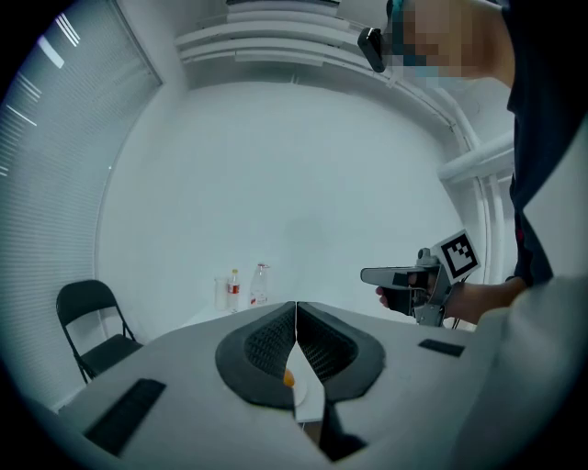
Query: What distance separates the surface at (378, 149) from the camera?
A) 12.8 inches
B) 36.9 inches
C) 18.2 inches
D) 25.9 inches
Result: B
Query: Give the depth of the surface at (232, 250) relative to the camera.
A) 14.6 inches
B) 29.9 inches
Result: B
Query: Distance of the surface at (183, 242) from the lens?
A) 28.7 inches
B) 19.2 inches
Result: A
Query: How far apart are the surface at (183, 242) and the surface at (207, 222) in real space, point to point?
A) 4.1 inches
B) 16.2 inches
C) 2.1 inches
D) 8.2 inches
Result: D
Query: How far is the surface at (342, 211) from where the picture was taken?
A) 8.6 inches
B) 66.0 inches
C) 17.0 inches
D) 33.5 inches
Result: D
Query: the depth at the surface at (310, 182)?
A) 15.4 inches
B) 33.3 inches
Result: B
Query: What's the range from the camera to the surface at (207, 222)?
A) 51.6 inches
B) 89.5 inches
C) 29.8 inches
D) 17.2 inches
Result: C
